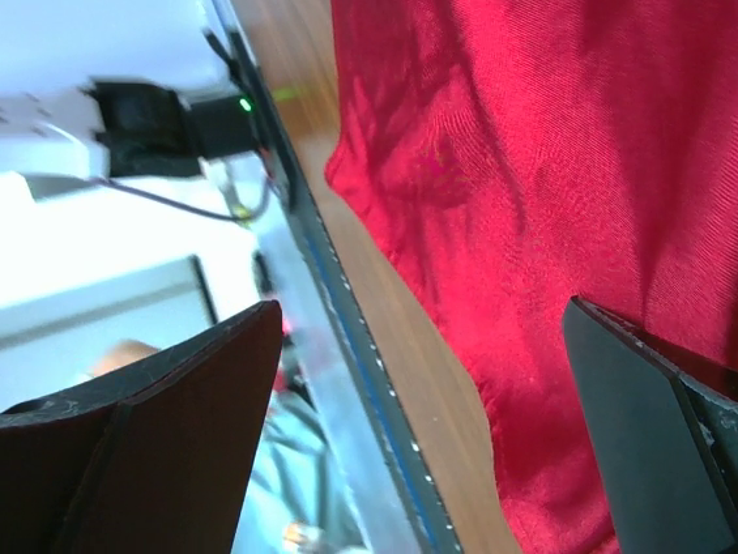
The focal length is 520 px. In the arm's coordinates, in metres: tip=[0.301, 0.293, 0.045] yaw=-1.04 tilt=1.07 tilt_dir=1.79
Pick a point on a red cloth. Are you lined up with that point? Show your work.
Red cloth: pixel (591, 113)
Where the gripper would land if lowered vertically: (523, 272)
Error right in the image: about 0.016 m
Error up in the image: about 0.058 m
Image right, in the arm's axes = (cos(yaw), sin(yaw)) = (cos(-1.04), sin(-1.04)) = (0.506, -0.862)
Image up, in the arm's axes = (-sin(yaw), cos(yaw)) = (0.862, 0.506)
Move = error right * image right + error up * image up = 0.016 * (0.506, -0.862) + 0.058 * (0.862, 0.506) = (0.058, 0.016) m
Goal = tip + move = (0.301, 0.293) + (0.058, 0.016) = (0.359, 0.309) m
Length of the move = sqrt(0.058^2 + 0.016^2) = 0.060 m
Lined up (within 0.02 m)? 0.060 >= 0.02, so no
